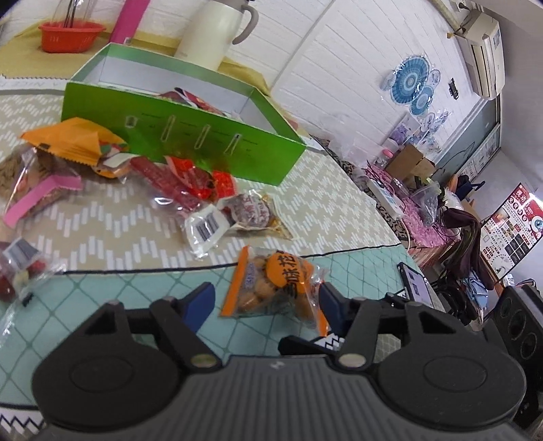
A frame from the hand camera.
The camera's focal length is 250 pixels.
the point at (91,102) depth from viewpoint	150 millimeters
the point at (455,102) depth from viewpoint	1354 millimeters
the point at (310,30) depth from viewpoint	662 millimeters
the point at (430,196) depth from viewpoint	1191 millimeters
